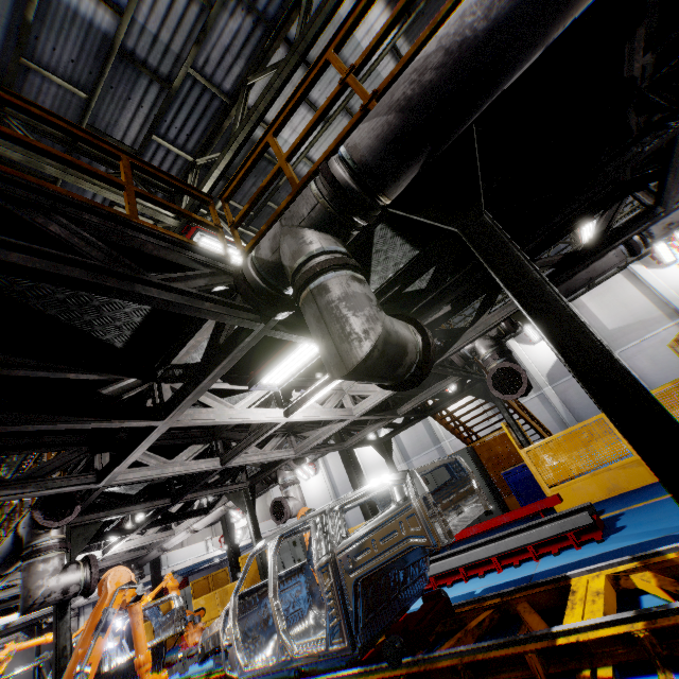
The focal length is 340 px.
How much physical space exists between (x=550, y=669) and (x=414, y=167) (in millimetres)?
3823

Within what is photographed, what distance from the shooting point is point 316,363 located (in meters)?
5.91

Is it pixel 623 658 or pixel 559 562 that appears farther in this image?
pixel 559 562

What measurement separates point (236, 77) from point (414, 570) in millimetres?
8728

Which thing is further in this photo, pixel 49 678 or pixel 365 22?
pixel 49 678

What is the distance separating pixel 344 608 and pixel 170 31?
8.59 metres

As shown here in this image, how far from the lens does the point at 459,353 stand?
625 cm

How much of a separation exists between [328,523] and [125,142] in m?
7.67

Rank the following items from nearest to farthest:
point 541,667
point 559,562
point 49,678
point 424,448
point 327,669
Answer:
point 541,667 → point 327,669 → point 559,562 → point 49,678 → point 424,448

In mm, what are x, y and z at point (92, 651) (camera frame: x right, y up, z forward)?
(-2837, -3593, 3904)

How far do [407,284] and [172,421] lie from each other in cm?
376

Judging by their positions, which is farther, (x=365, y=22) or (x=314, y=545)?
(x=365, y=22)

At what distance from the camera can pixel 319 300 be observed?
213 cm

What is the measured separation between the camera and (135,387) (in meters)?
4.13

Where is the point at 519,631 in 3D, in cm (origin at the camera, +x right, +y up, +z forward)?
(178, -289, 336)

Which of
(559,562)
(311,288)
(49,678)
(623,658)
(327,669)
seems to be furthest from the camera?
(49,678)

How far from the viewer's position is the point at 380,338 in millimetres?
1976

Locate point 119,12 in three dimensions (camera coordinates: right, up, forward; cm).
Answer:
(-333, 495, 513)

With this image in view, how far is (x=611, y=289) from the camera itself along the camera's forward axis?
20844 millimetres

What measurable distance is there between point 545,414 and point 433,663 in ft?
74.2

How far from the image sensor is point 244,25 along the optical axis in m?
5.86

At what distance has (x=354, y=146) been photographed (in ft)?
7.04

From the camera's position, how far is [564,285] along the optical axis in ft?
17.7
